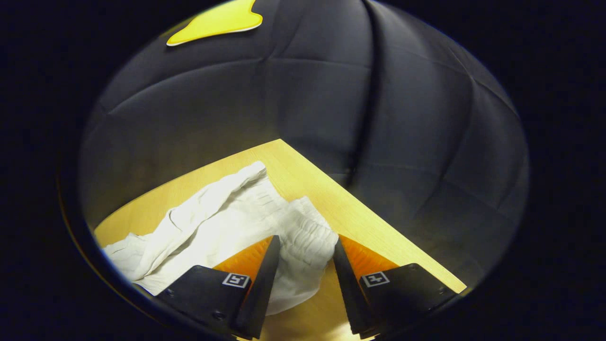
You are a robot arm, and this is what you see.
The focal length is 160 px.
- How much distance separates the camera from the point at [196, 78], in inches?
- 6.6 in
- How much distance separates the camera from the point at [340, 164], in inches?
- 22.5 in
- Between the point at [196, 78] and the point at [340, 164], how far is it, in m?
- 0.548 m
